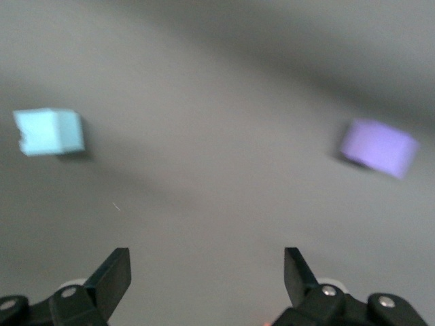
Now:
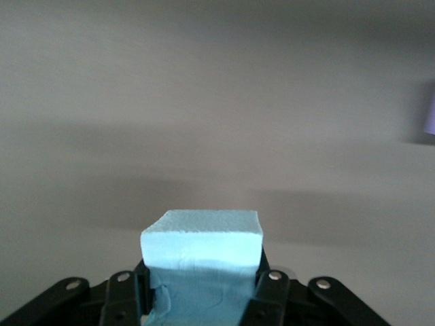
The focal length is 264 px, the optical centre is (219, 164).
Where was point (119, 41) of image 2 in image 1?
[169, 48]
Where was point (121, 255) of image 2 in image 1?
[123, 189]
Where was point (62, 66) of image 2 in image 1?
[127, 52]
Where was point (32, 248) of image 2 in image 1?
[59, 169]
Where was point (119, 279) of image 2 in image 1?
on the gripper
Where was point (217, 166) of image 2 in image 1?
[208, 143]
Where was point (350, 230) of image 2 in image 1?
[284, 209]
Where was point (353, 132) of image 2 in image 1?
[298, 143]
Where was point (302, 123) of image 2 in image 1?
[268, 129]
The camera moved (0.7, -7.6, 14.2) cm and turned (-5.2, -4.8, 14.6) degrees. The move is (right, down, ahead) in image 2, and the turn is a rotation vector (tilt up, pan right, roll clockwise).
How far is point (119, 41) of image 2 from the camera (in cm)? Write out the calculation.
In image 1: (169, 48)
Lens distortion: small
Corrected for the turn = (169, 48) rotated by (5.2, 4.8, -14.6) degrees = (158, 35)
Shift in x = 158 - 119 = 39 px
Pixels from centre = 158 - 219 = -61 px
Depth = (focal length * move right - pixels from centre * move ahead) / shift = (264 * 0.7 - (-61) * 14.2) / 39 = (184.8 - (-866.2)) / 39 = 1051 / 39 = 26.9 cm
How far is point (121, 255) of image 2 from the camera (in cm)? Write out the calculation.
In image 1: (123, 189)
Lens distortion: small
Corrected for the turn = (123, 189) rotated by (5.2, 4.8, -14.6) degrees = (154, 185)
Shift in y = 185 - 255 = -70 px
Pixels from centre = 185 - 164 = 21 px
Depth = (focal length * move down - pixels from centre * move ahead) / shift = (264 * (-7.6) - 21 * 14.2) / (-70) = (-2006.4 - 298.2) / (-70) = -2304.6 / (-70) = 32.9 cm
